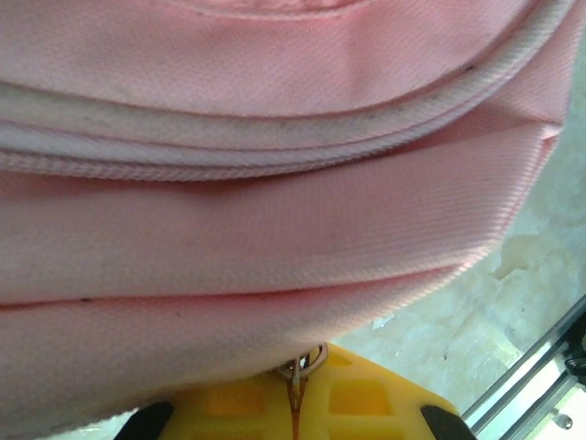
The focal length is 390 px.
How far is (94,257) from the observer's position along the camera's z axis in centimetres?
6.2

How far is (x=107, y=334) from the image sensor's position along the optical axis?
61 mm

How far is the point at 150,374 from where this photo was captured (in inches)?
2.48

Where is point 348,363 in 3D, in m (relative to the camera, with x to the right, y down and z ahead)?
(0.011, 0.030, 0.079)

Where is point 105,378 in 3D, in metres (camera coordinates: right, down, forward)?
(-0.030, 0.025, 0.061)

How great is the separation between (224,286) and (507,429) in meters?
0.304

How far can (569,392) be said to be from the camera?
302 mm

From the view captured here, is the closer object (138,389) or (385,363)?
(138,389)

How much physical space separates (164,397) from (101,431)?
130 millimetres

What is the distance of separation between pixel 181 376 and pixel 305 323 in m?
0.023

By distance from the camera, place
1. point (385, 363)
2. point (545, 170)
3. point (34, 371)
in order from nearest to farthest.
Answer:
1. point (34, 371)
2. point (385, 363)
3. point (545, 170)

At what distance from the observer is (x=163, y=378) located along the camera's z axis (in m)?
0.064

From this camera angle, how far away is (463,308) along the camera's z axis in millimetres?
240

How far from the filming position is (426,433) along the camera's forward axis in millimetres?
56

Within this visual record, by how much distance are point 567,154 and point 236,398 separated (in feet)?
0.959

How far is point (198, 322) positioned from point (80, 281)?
20 millimetres

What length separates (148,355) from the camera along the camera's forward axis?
0.062 m

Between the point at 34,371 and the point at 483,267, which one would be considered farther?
the point at 483,267

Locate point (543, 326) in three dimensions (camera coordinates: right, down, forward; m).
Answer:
(0.183, 0.078, 0.278)

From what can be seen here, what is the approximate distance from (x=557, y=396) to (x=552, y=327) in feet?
0.200

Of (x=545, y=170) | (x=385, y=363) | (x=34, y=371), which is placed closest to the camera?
(x=34, y=371)

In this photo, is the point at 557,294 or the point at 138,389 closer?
the point at 138,389

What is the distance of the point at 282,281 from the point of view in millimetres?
66
